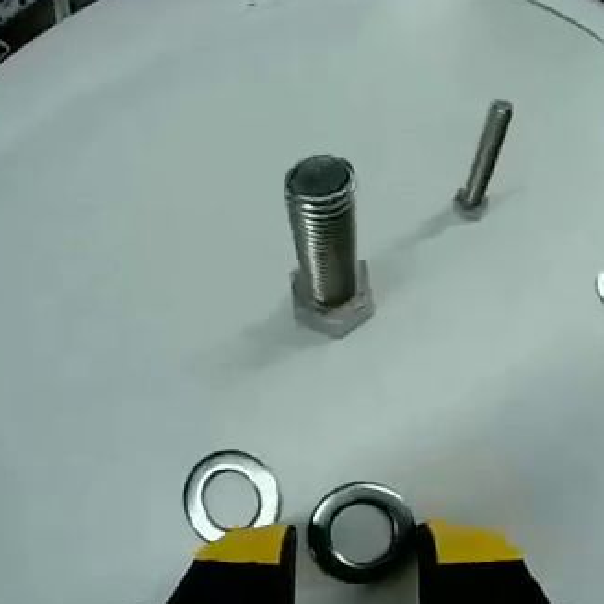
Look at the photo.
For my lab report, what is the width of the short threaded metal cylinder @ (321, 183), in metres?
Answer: 0.018m
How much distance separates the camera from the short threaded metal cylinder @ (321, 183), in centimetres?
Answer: 9.0cm
